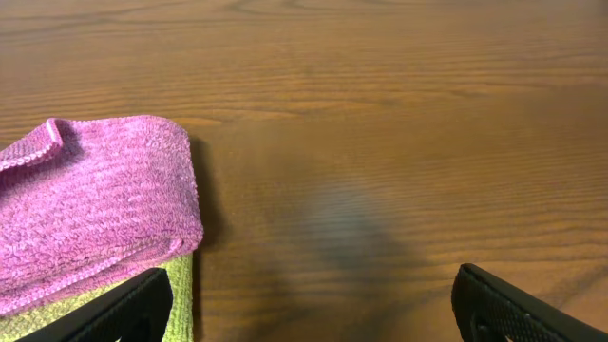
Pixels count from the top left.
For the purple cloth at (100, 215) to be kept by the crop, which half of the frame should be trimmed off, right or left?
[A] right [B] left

[A] right

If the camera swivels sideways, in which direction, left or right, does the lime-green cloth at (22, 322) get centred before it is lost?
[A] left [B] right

[A] left

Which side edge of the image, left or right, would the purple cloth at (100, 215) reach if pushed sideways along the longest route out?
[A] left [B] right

[B] right

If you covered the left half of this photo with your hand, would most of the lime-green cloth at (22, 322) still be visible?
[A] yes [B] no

[B] no

